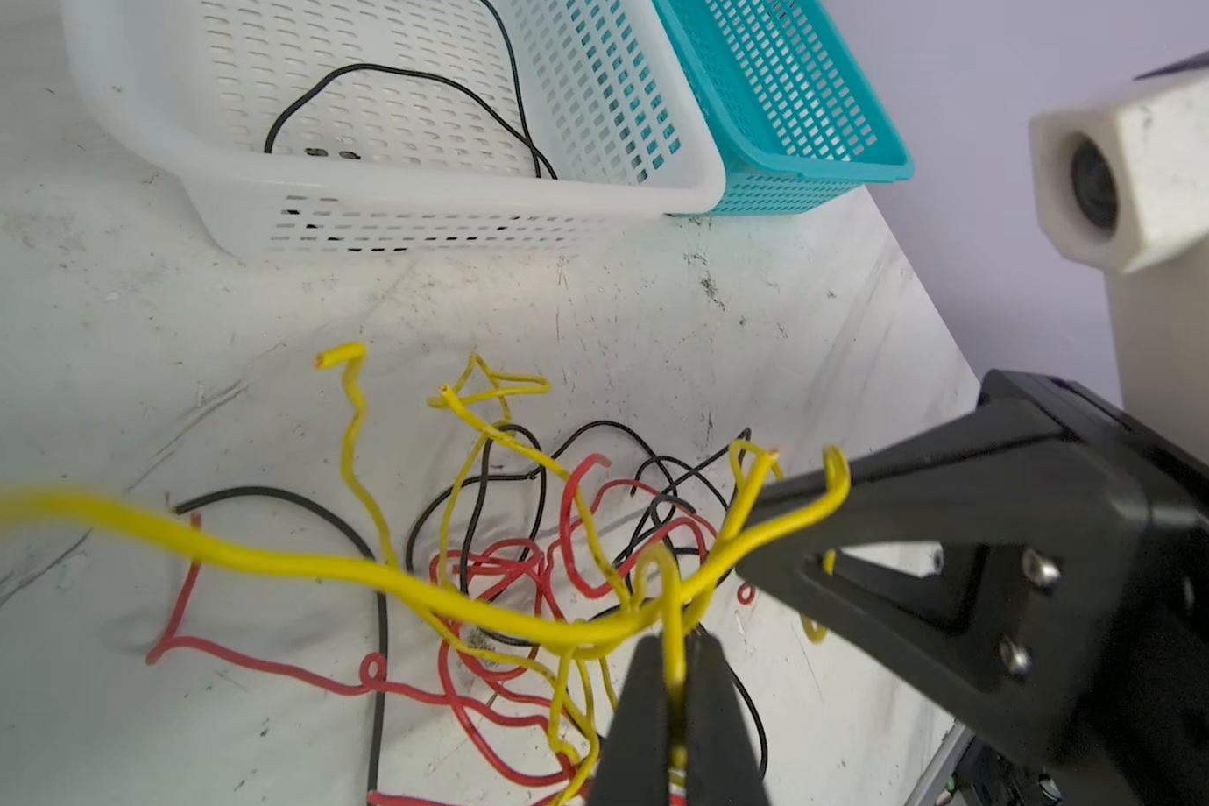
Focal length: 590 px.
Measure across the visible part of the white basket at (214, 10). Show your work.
Real size ≈ 27.1 cm
Opposite edges: (67, 38), (668, 38)
Size in pixels = 668 - 67 = 601 px
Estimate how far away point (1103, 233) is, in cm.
11.9
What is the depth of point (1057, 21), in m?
0.62
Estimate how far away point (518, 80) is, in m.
0.39
